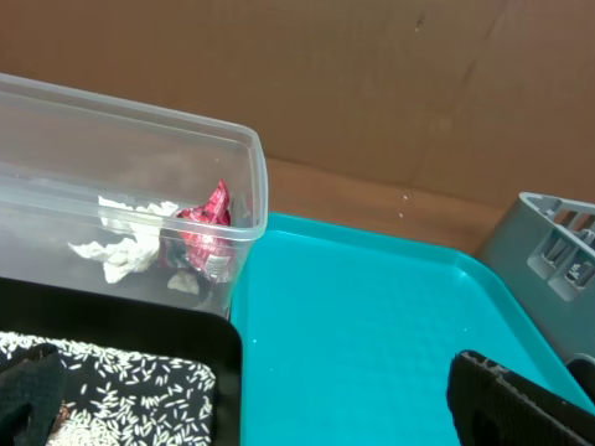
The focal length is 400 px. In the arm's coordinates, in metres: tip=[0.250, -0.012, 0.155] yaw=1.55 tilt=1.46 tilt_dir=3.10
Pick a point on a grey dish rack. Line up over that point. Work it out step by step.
Grey dish rack: at (567, 249)
Where the gripper would land: below the picture
Gap right in the picture ≈ 0.341 m
Gap up in the picture ≈ 0.269 m
Picture right, in the arm's axes = (cos(yaw), sin(yaw)) = (cos(1.55), sin(1.55)) = (0.021, 1.000)
Picture up, in the arm's axes = (-sin(yaw), cos(yaw)) = (-1.000, 0.021)
Move = gap right × picture right + gap up × picture up = 0.341 × (0.021, 1.000) + 0.269 × (-1.000, 0.021) = (-0.262, 0.347) m
Target = tip + move = (0.250, -0.012) + (-0.262, 0.347) = (-0.012, 0.335) m
Length of the move = √((-0.262)² + 0.347²) = 0.435 m
Lined up before moving (within 0.02 m)? 0.435 ≥ 0.02, so no
